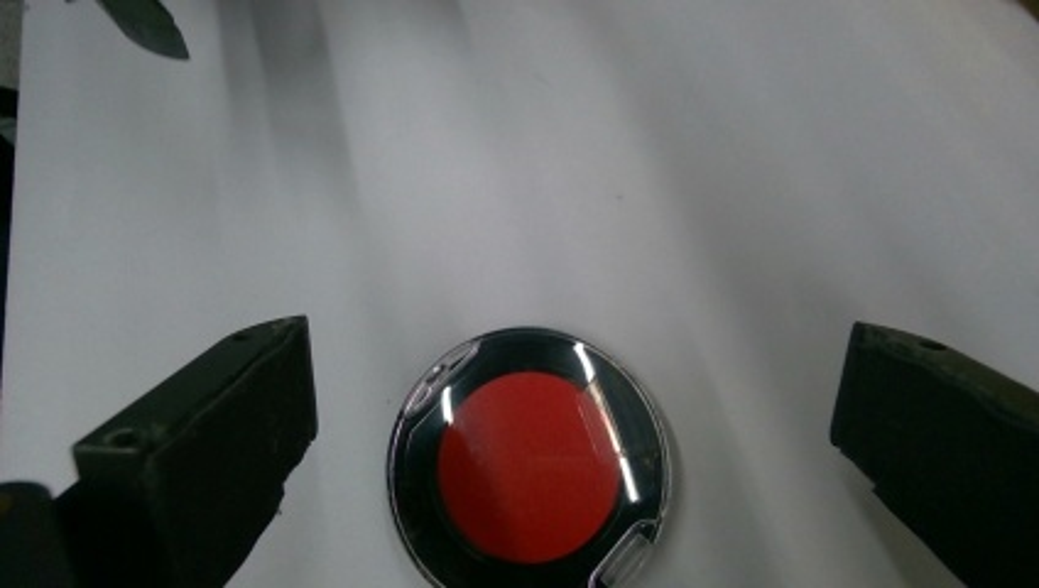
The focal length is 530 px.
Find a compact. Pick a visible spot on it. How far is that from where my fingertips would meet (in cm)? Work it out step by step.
Where the fingertips would meet: at (560, 324), depth ≈ 11.2 cm
Compact: at (532, 464), depth ≈ 11.8 cm
Ahead = object depth - fingertip depth = 11.8 - 11.2 = 0.6 cm
Right of the fingertips ≈ -0.6 cm
Down from the fingertips ≈ 3.1 cm
Straight-line distance = sqrt(ahead^2 + right^2 + down^2) = sqrt(0.6^2 + (-0.6)^2 + 3.1^2) = 3.2 cm
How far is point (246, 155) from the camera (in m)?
0.166
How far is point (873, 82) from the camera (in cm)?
15.9
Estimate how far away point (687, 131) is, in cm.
15.7
